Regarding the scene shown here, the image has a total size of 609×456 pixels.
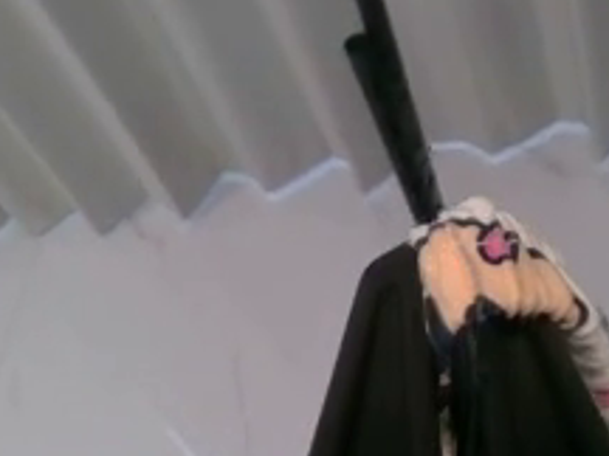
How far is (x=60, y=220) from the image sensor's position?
1.87m

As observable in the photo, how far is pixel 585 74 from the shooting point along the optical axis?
56.58 inches

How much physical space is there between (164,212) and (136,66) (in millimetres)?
331

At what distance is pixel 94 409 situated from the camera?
1543 millimetres

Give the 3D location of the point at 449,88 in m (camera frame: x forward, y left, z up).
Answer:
(1.545, -0.248, 0.232)

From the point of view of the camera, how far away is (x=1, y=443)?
155.9 centimetres

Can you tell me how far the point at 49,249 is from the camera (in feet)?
6.03

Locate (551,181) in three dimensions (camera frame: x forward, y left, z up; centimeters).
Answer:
(153.4, -42.1, 7.7)

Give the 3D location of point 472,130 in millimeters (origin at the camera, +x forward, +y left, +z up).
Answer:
(1600, -297, 167)

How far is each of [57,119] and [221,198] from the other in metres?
0.33

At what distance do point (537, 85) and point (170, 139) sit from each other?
65.2 centimetres

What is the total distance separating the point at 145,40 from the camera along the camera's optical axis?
1540 mm

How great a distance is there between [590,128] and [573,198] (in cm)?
12.1

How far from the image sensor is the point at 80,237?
72.11 inches

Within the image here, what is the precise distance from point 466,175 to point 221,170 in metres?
0.47

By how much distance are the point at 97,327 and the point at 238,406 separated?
1.164 ft

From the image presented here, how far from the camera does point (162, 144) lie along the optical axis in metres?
1.68

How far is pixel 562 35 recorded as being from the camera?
1.42 metres
